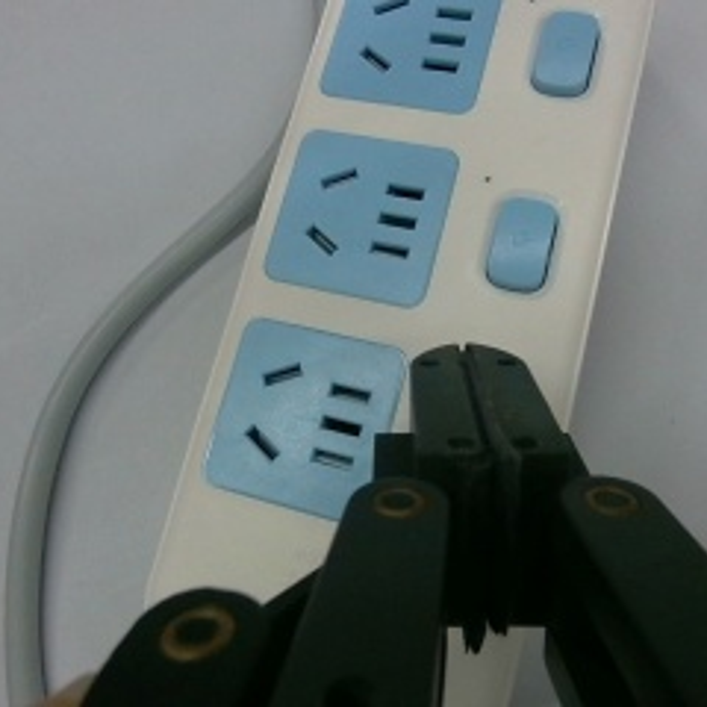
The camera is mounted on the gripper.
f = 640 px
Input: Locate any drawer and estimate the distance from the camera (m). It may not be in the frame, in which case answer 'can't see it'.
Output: can't see it
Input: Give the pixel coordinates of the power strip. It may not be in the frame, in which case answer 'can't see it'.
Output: (407, 278)
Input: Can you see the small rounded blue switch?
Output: Yes
